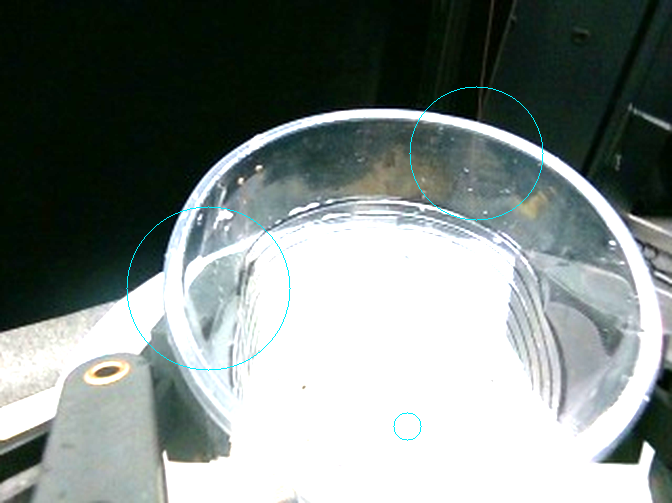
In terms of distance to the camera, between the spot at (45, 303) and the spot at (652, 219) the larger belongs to the spot at (652, 219).
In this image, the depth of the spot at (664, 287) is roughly 70.9 inches.
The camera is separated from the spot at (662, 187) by 75.9 inches.
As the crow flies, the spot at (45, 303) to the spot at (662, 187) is 89.9 inches.
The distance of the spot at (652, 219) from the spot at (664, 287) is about 16.3 inches.
